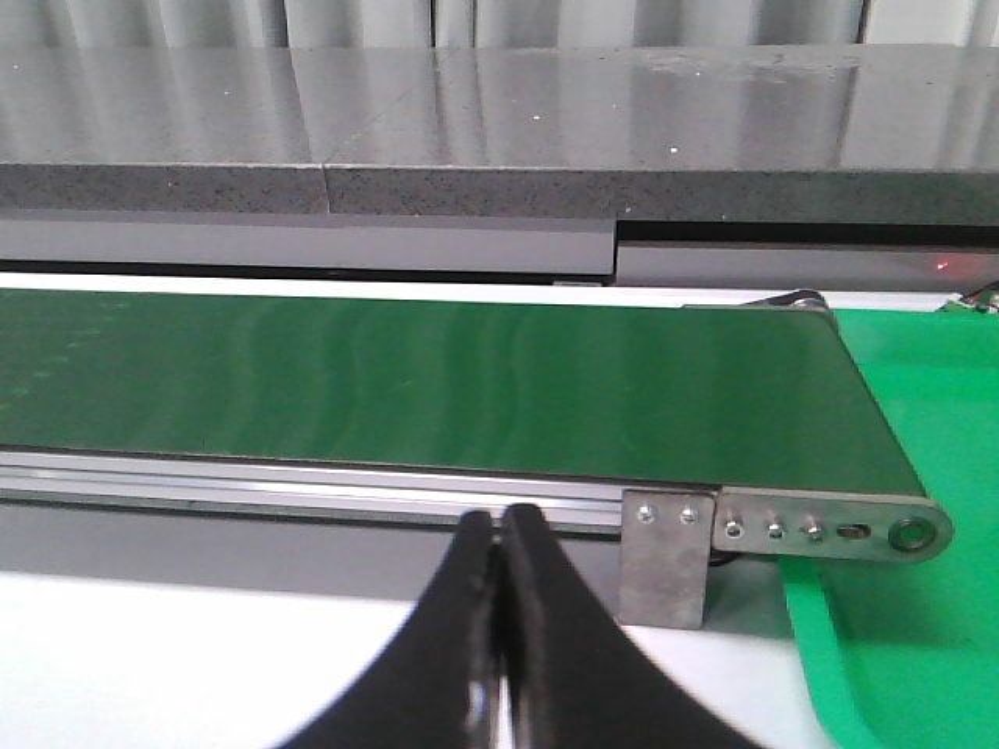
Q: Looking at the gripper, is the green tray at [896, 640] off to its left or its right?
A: Right
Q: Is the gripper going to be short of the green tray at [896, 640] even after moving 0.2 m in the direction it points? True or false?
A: False
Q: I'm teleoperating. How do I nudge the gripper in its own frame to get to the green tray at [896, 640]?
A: 0.153 m right; 0.139 m down; 0.148 m forward
